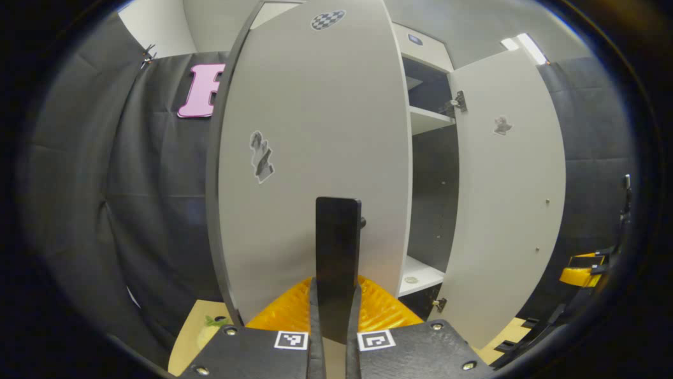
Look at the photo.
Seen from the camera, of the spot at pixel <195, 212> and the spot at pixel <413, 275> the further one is the spot at pixel <195, 212>.
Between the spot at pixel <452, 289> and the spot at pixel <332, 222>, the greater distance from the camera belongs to the spot at pixel <452, 289>.
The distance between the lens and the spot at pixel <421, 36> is 339 mm.
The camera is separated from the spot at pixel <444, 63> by 368 mm.
